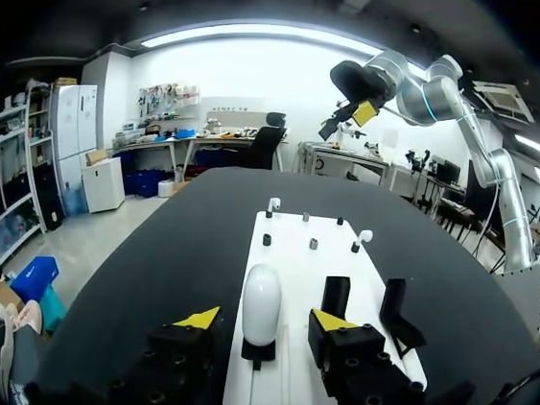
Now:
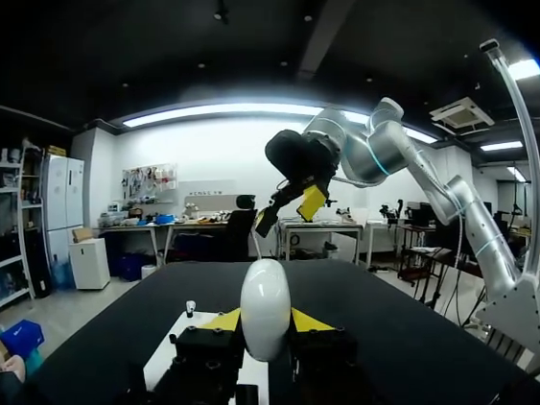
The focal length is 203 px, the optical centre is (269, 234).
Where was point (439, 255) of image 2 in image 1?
[466, 214]
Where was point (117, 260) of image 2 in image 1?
[133, 178]
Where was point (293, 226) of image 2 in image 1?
[321, 149]
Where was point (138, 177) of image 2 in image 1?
[157, 94]
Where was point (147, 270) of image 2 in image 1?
[164, 185]
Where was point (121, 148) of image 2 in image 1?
[137, 68]
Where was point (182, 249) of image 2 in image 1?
[203, 163]
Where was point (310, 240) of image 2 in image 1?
[334, 167]
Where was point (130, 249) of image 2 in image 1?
[146, 166]
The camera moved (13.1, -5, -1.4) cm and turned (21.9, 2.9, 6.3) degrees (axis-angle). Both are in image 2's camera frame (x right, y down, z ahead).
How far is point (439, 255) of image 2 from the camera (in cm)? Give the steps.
In image 1: (466, 214)
Lens distortion: too large to triangulate
Depth by eye ≈ 74.0 cm
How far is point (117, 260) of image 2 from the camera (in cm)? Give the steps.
In image 1: (133, 178)
Lens distortion: too large to triangulate
Depth by eye ≈ 227.2 cm
